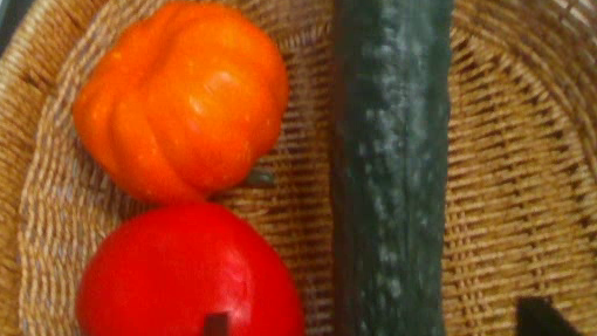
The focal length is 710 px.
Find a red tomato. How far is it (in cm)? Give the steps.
Location: (184, 297)
Opposite edges: (78, 293), (301, 307)
Size in the image = √((301 − 78)² + (307 − 293)²) = 223 px
Actual size ≈ 7.3 cm
Depth = focal length × actual size ÷ size in the image = 710 × 7.3 ÷ 223 = 23.2 cm
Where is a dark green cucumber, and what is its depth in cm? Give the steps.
Location: (390, 192)
Opposite edges: (335, 187), (445, 189)
Size in the image = √((445 − 335)² + (189 − 187)²) = 110 px
Actual size ≈ 3.0 cm
Depth = focal length × actual size ÷ size in the image = 710 × 3.0 ÷ 110 = 19.4 cm
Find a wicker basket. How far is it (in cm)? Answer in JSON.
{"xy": [8, 286], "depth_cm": 26.3}
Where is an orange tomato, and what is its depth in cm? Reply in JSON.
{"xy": [180, 97], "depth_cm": 23.9}
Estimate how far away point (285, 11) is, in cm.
30.0
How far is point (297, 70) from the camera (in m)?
0.301
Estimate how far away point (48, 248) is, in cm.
27.6
